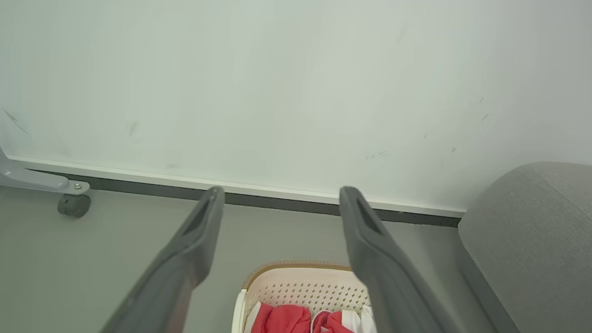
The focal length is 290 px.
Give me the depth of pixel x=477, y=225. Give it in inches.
about 25.8 inches
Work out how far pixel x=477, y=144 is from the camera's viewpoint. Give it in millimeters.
about 743 millimeters
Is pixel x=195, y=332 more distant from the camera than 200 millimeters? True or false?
true
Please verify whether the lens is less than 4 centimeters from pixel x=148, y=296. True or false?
false
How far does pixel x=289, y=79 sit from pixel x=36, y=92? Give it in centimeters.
about 53.0 centimeters
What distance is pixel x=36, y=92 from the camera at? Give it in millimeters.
about 570 millimeters
